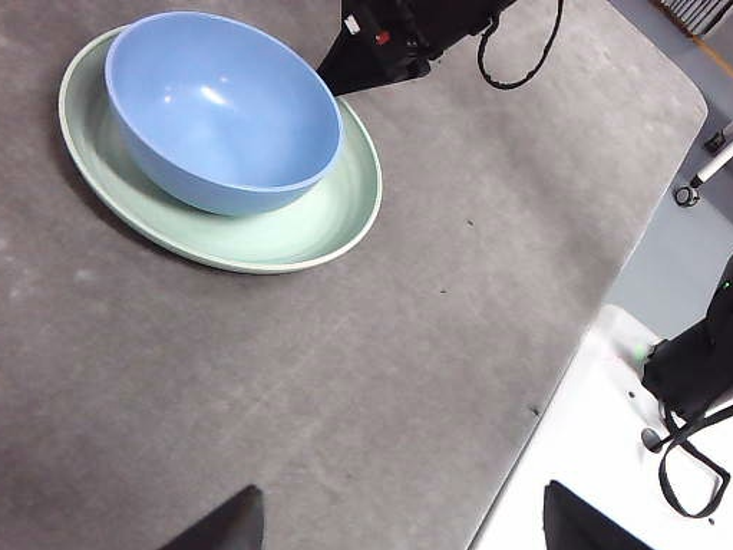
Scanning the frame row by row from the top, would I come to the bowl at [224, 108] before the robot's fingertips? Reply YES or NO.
YES.
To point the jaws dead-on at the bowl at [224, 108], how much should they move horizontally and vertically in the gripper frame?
12.5 cm to the left and 6.6 cm up.
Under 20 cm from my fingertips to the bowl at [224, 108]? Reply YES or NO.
NO.
